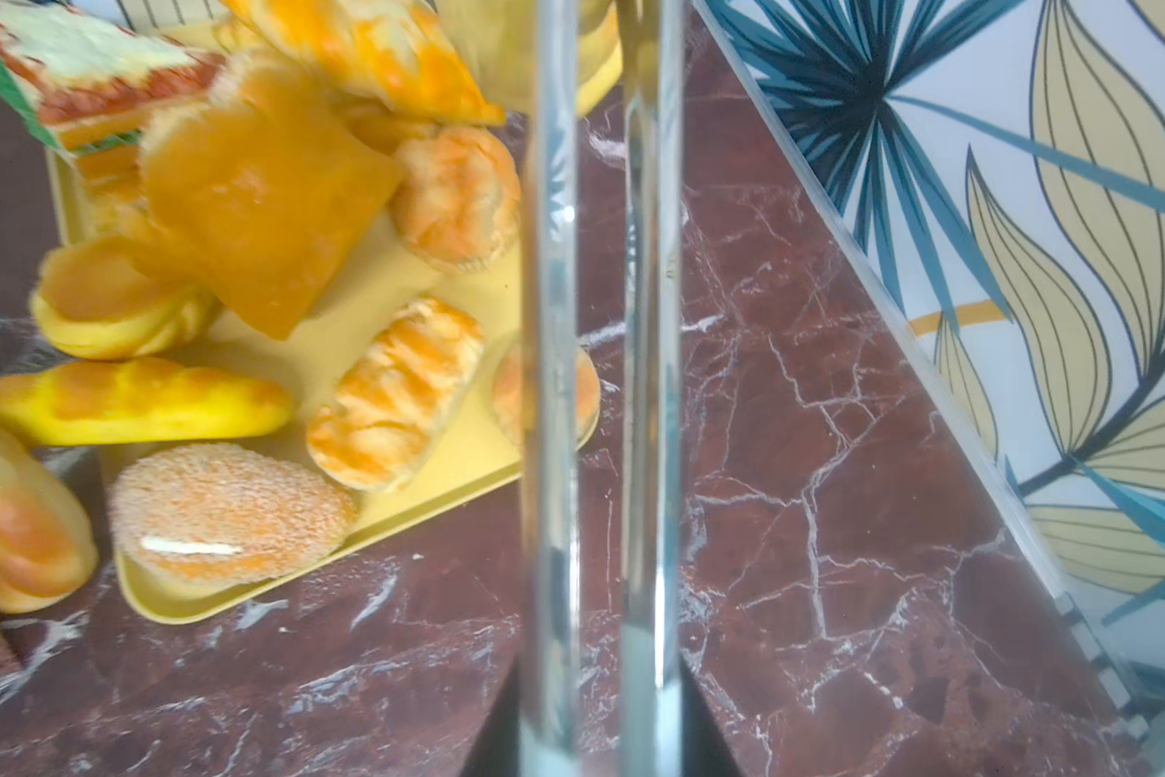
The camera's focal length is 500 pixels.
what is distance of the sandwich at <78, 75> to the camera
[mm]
About 276mm.
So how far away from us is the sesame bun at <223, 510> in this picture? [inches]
About 9.2in.
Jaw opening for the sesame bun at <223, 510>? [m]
About 0.067m.
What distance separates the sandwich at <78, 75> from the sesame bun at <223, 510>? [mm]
About 247mm.
